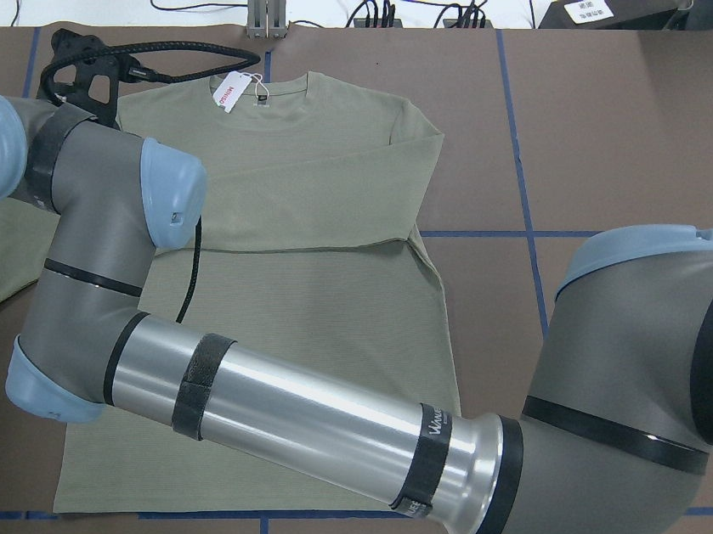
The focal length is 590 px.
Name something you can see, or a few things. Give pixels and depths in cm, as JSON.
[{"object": "olive green long-sleeve shirt", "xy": [314, 244], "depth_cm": 88.8}, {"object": "aluminium frame post", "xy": [267, 19], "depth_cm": 99.0}, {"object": "white hang tag", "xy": [233, 87], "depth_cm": 98.4}]
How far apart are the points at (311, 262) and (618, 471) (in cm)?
56.8
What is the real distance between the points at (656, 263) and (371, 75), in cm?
73.9
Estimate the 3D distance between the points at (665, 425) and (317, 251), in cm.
57.7
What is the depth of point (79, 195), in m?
0.43
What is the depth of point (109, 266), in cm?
43.1
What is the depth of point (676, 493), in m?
0.36
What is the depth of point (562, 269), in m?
0.89
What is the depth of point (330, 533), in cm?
75.1
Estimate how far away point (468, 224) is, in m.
0.91
